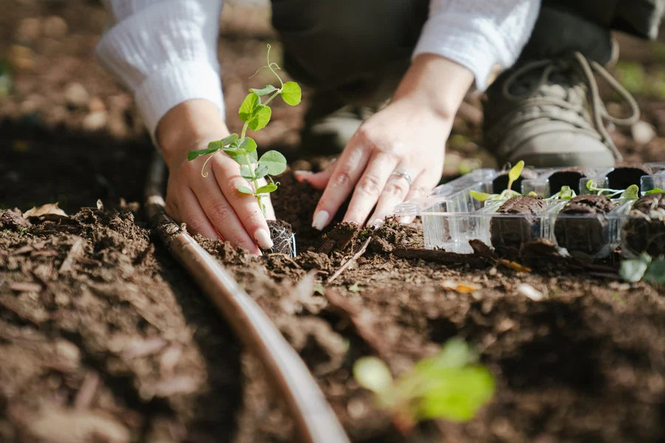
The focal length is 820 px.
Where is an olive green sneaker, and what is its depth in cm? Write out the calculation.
Location: (553, 114)
Edge pixels: (485, 115), (638, 114)
Apparent span = sqrt((638 - 485)**2 + (115 - 114)**2) = 153 px
Physical span ~ 14.7 cm
Depth = focal length * physical span / apparent span = 820 * 14.7 / 153 = 78.8 cm
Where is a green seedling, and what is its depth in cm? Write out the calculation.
Location: (247, 144)
Edge pixels: (239, 191), (270, 45)
Apparent span = sqrt((270 - 239)**2 + (191 - 45)**2) = 149 px
Physical span ~ 10.6 cm
Depth = focal length * physical span / apparent span = 820 * 10.6 / 149 = 58.3 cm
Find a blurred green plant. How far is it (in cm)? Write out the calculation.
Location: (430, 385)
Edge pixels: (363, 387), (493, 382)
Apparent span = sqrt((493 - 363)**2 + (387 - 382)**2) = 130 px
Physical span ~ 6.6 cm
Depth = focal length * physical span / apparent span = 820 * 6.6 / 130 = 41.6 cm
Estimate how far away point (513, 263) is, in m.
0.55
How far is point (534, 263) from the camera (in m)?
0.55
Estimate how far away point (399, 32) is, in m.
0.81
